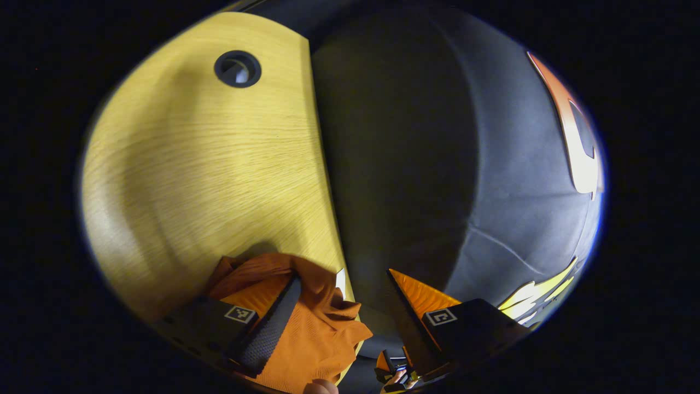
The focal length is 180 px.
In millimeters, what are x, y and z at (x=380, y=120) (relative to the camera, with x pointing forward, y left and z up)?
(182, -37, 106)

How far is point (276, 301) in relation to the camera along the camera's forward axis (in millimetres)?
82

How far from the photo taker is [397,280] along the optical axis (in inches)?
4.54

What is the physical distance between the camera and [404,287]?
105 mm

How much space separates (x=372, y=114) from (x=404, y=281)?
0.195 meters

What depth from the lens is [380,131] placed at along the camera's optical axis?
7.47 inches

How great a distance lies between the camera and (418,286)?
103 mm

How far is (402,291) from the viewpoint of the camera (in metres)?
0.099

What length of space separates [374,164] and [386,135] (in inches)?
1.80

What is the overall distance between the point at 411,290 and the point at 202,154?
6.82 inches

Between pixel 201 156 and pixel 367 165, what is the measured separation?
0.613 ft

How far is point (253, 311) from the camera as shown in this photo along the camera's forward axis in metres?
0.060

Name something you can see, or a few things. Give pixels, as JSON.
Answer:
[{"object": "orange garment", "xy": [311, 328]}, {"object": "desk", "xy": [208, 164]}]

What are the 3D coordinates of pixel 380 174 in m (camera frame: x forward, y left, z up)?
(0.219, -0.041, 0.039)

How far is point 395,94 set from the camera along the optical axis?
15.3 centimetres
